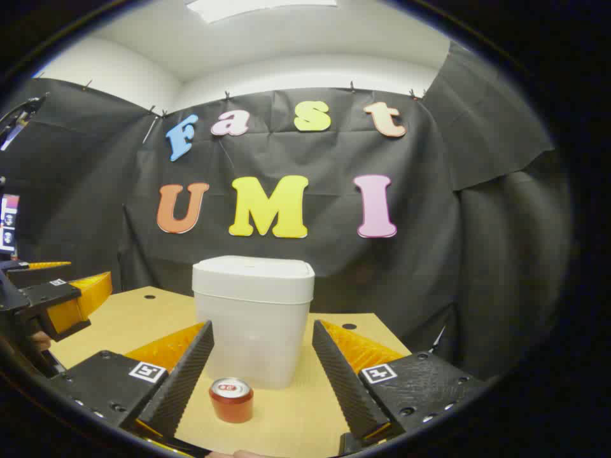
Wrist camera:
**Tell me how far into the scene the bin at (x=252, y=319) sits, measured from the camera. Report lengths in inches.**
10.8 in

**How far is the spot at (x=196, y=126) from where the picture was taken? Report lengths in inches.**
37.8 in

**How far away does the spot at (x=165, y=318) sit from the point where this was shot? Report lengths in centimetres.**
52.0 cm

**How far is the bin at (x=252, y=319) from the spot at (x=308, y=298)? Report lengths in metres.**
0.093 m

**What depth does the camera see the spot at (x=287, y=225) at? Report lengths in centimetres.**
86.0 cm

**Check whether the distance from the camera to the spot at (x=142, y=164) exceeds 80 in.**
no

